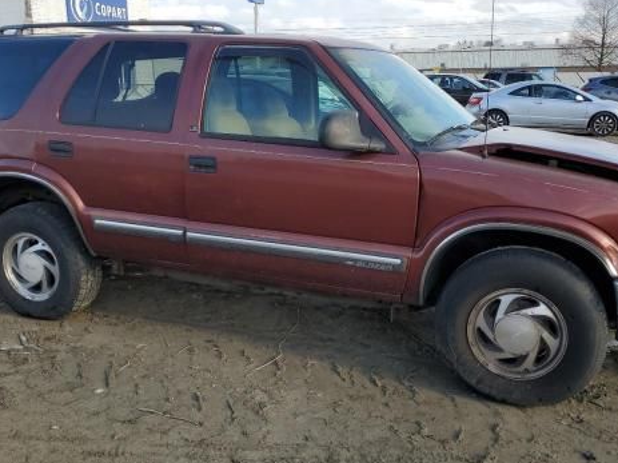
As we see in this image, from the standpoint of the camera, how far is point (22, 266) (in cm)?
444

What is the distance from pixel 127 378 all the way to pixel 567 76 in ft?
166

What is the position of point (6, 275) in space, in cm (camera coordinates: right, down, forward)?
(-209, 30, 447)

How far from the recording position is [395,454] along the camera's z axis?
298cm

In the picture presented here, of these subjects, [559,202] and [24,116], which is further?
[24,116]

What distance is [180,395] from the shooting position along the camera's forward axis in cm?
350

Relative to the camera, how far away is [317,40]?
12.2ft

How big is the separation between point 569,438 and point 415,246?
3.90 ft

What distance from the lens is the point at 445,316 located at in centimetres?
336

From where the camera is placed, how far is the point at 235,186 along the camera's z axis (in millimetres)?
3677

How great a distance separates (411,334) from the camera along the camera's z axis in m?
4.25

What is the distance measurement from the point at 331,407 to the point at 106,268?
2.16 metres

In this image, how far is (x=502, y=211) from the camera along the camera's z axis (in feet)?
10.3

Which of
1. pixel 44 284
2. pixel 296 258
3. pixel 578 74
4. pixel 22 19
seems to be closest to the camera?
pixel 296 258

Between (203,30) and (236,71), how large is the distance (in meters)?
0.66

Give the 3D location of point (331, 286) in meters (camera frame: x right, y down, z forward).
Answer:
(0.13, 0.31, 3.63)

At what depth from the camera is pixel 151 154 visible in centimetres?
384

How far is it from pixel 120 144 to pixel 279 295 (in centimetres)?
168

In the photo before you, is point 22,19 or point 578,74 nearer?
point 22,19

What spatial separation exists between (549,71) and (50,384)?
33734 millimetres

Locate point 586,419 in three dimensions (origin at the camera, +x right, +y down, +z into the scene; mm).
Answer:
(1403, 951, 3234)

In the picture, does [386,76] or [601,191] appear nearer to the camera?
[601,191]

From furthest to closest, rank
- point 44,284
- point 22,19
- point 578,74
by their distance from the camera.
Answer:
point 578,74
point 22,19
point 44,284
